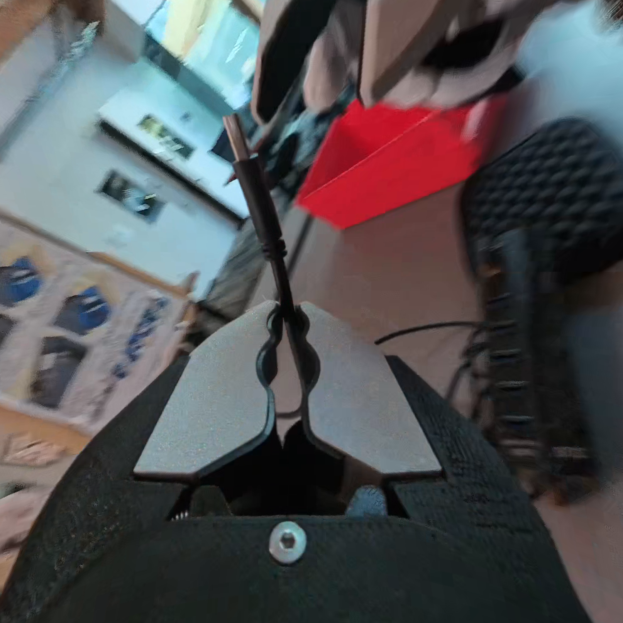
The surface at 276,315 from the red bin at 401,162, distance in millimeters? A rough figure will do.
About 361 mm.
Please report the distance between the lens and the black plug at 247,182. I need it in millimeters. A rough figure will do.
About 102 mm.
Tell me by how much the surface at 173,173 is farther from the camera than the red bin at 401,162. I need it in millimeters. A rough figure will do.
About 4482 mm.
